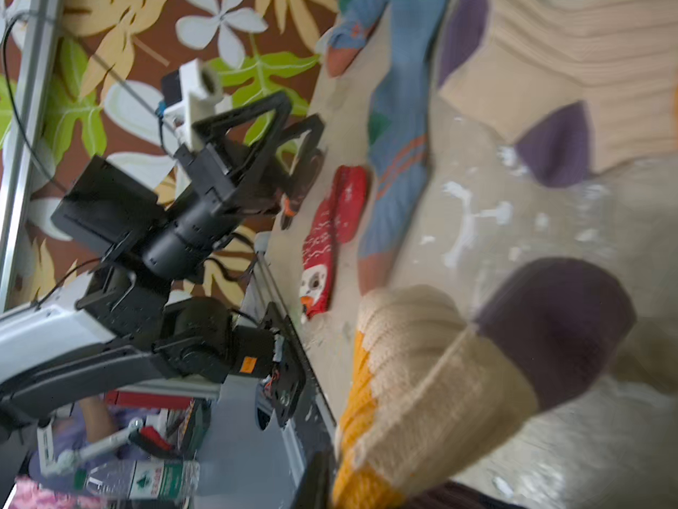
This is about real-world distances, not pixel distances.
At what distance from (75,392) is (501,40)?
536mm

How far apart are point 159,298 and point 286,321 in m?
0.202

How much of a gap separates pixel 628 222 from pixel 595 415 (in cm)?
8.0

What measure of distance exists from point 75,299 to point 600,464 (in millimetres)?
420

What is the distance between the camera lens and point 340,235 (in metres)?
0.414

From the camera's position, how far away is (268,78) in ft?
2.232

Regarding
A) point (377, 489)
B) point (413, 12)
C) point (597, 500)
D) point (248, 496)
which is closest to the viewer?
point (377, 489)

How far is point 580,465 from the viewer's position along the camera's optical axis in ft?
0.509

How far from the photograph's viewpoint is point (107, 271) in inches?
14.13

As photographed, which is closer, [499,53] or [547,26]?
[547,26]

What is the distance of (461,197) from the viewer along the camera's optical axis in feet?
0.852

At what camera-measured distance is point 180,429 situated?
927mm

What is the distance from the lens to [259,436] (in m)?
0.501

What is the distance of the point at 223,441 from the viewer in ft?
2.198

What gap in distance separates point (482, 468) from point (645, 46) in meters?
0.209

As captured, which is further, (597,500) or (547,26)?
(547,26)

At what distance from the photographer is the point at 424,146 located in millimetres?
306

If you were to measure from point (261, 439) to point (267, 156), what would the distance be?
375 mm

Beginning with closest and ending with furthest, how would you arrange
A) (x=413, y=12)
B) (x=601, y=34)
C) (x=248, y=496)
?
(x=601, y=34), (x=413, y=12), (x=248, y=496)

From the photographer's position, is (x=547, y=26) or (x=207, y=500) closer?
(x=547, y=26)

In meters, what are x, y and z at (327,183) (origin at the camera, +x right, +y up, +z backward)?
(-0.015, 0.090, -0.502)

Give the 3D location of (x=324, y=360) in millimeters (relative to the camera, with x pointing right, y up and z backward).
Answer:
(-15, -108, -391)

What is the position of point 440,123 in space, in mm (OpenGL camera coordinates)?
(84, 100, -302)
